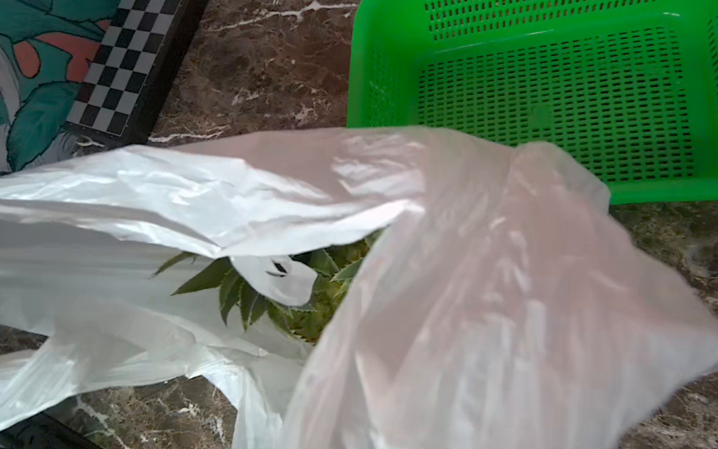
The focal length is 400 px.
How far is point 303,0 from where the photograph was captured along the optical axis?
0.617 metres

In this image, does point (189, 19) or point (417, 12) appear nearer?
point (417, 12)

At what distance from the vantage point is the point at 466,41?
19.18 inches

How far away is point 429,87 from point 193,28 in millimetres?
405

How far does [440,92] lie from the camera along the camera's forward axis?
1.604ft

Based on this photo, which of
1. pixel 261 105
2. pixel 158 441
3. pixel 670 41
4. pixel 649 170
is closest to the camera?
pixel 649 170

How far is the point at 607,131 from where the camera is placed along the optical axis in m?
0.401

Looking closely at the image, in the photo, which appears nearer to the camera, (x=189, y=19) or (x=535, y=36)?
(x=535, y=36)

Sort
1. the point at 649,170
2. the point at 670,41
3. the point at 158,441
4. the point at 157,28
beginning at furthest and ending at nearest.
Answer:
the point at 157,28 > the point at 158,441 > the point at 670,41 > the point at 649,170

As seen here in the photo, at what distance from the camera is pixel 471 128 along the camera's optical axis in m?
0.457

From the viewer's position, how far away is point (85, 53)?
73.7cm

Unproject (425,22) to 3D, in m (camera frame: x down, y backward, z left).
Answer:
(-0.216, -0.477, -0.080)

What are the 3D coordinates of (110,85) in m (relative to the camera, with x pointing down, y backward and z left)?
(-0.192, -0.661, 0.373)

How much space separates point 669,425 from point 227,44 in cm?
70.8

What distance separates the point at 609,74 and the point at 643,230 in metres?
0.164

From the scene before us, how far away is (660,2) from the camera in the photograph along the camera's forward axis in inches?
16.06

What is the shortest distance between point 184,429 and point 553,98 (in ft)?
1.835

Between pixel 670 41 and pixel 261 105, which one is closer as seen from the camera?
pixel 670 41

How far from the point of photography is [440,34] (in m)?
0.486

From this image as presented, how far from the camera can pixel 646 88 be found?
39.9 centimetres

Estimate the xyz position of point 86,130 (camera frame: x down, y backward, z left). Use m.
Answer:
(-0.126, -0.652, 0.404)

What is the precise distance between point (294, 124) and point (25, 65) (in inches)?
17.25

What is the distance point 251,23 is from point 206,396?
49.9cm
